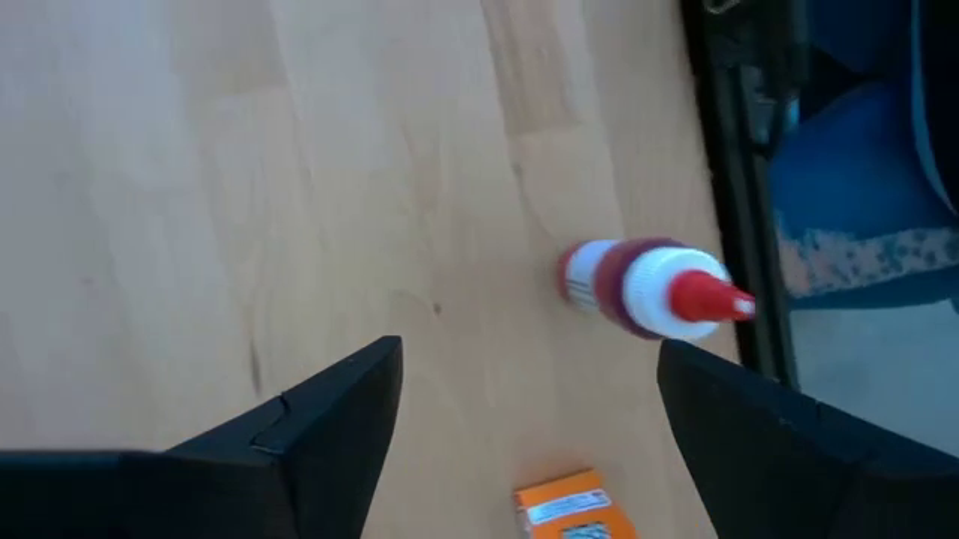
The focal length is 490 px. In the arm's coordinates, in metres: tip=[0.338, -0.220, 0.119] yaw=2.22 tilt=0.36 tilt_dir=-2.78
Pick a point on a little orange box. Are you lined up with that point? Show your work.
Little orange box: at (565, 506)
Going straight down, the gripper lands at: (479, 313)
Error right in the picture ≈ 0.035 m
Error up in the picture ≈ -0.083 m
Picture right, in the arm's axes = (cos(yaw), sin(yaw)) = (cos(2.22), sin(2.22)) = (-0.605, 0.797)
Picture up, in the arm's axes = (-sin(yaw), cos(yaw)) = (-0.797, -0.605)
Move = error right * picture right + error up * picture up = 0.035 * (-0.605, 0.797) + (-0.083) * (-0.797, -0.605) = (0.045, 0.078) m
Target = tip + move = (0.338, -0.220) + (0.045, 0.078) = (0.383, -0.142) m
Distance to move = sqrt(0.045^2 + 0.078^2) = 0.090 m
Lined up (within 0.02 m)? 0.090 >= 0.02, so no
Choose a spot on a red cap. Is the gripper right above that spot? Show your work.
Red cap: at (702, 297)
Going straight down, the gripper lands at: (479, 313)
Error right in the picture ≈ 0.049 m
Error up in the picture ≈ 0.014 m
Picture right, in the arm's axes = (cos(yaw), sin(yaw)) = (cos(2.22), sin(2.22)) = (-0.605, 0.797)
Picture up, in the arm's axes = (-sin(yaw), cos(yaw)) = (-0.797, -0.605)
Move = error right * picture right + error up * picture up = 0.049 * (-0.605, 0.797) + 0.014 * (-0.797, -0.605) = (-0.041, 0.031) m
Target = tip + move = (0.338, -0.220) + (-0.041, 0.031) = (0.297, -0.189) m
Distance to move = sqrt((-0.041)^2 + 0.031^2) = 0.051 m
Lined up (within 0.02 m)? 0.051 >= 0.02, so no
